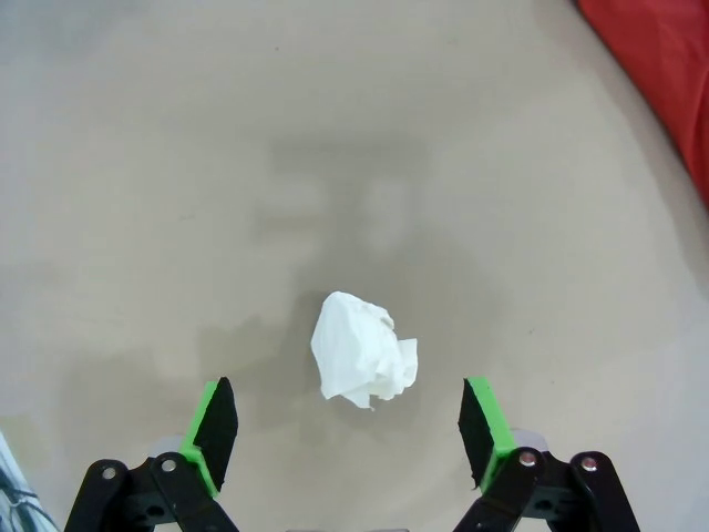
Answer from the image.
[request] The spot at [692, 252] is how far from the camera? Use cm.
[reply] 21.2 centimeters.
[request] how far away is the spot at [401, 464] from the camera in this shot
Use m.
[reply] 0.215 meters.
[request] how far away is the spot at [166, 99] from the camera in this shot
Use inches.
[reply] 7.3 inches.
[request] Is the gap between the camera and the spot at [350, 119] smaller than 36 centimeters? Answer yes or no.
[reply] Yes.
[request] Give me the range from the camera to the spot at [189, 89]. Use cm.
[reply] 18.5 centimeters.
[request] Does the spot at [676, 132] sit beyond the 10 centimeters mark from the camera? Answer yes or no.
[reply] Yes.
